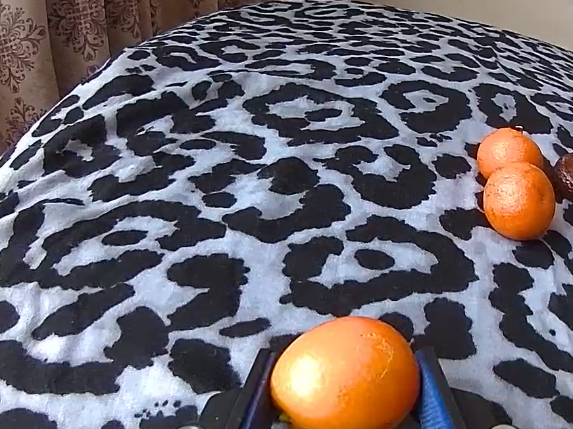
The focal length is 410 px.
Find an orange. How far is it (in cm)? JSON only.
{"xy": [344, 383], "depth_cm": 9.7}
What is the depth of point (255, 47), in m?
0.323
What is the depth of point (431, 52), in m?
0.367
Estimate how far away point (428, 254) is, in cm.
18.2
